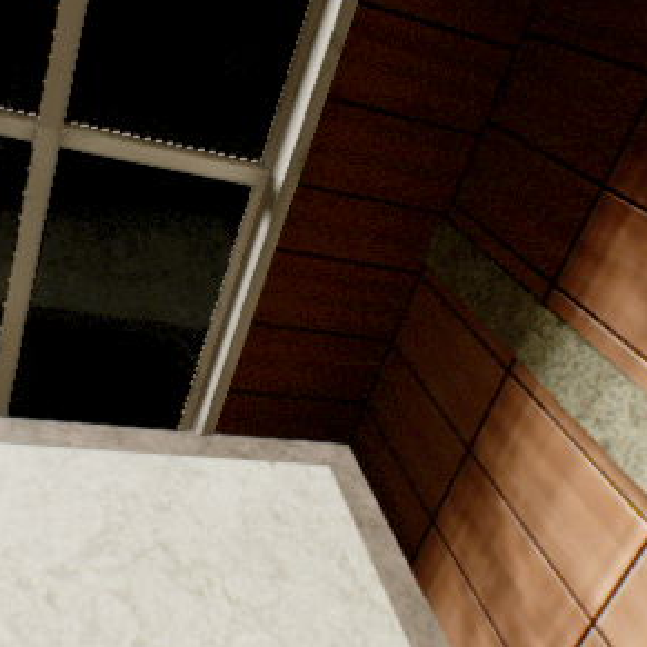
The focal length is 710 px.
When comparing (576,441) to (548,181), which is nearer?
(576,441)

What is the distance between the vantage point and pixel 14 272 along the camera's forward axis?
148 inches

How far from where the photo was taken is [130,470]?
4115 mm

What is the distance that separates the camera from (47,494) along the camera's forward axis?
3.74 meters

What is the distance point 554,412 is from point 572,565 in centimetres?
63

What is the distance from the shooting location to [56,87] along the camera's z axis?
10.8 ft

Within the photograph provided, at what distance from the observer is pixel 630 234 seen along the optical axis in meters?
3.12

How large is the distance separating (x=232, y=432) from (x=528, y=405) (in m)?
1.95

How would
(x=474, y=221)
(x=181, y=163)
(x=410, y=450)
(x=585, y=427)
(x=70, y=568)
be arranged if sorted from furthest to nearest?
(x=410, y=450)
(x=474, y=221)
(x=181, y=163)
(x=70, y=568)
(x=585, y=427)

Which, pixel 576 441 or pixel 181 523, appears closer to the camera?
pixel 576 441

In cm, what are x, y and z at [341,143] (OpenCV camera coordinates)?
(9, -100, 384)

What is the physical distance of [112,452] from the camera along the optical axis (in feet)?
13.7

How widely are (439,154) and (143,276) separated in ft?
6.07

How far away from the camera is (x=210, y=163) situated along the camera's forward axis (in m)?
3.82

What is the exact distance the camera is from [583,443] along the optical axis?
3.25 m

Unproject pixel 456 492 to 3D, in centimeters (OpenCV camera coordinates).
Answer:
(67, 86, 398)

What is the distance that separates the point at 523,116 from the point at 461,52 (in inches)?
18.8

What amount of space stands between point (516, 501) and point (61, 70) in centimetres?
301

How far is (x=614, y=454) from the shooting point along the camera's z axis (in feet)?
10.1

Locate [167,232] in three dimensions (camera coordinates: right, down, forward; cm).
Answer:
(-90, -53, 398)

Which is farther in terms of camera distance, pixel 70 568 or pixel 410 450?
pixel 410 450

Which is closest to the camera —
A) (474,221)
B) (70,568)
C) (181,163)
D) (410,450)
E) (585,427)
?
(585,427)

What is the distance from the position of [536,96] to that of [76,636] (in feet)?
11.1
